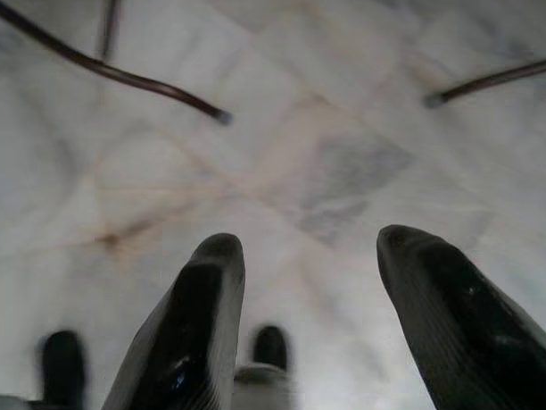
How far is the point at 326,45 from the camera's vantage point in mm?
823

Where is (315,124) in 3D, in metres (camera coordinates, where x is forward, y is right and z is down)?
(0.780, 0.092, -0.175)

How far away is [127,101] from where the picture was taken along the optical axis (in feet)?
2.59

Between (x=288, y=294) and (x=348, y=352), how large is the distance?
148 millimetres

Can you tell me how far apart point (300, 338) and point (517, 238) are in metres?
0.55

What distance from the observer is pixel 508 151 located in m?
0.82

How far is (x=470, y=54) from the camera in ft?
2.73

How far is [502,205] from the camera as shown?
0.80 meters

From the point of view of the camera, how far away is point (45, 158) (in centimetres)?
77.4

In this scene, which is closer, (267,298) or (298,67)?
(267,298)

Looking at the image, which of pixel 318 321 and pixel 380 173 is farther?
pixel 380 173

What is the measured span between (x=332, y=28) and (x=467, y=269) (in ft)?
2.87

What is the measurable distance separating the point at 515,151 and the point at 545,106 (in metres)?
0.14

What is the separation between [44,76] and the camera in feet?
2.67

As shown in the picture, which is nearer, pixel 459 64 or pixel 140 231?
pixel 140 231

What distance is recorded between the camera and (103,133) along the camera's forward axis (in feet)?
2.54

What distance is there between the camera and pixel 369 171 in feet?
2.47

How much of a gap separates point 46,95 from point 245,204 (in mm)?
530

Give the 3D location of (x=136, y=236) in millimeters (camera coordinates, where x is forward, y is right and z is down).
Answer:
(675, -258, 59)

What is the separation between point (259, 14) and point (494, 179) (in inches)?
26.11

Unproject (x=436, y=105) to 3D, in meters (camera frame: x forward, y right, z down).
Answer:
(0.815, 0.375, -0.227)
